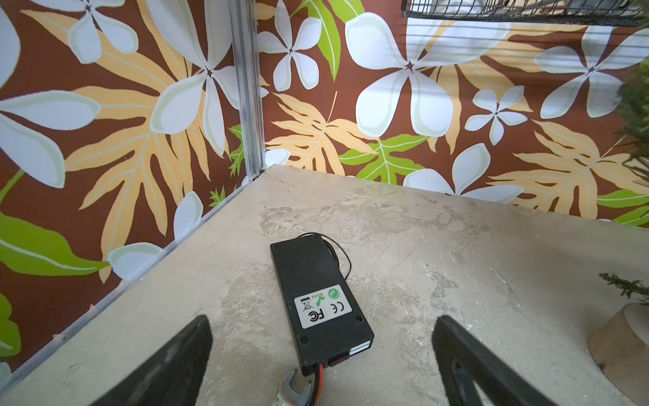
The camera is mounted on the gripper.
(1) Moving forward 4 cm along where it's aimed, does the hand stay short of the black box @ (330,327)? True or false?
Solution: true
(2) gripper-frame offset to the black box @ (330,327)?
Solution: right by 0.6 cm / down by 9.9 cm / forward by 7.1 cm
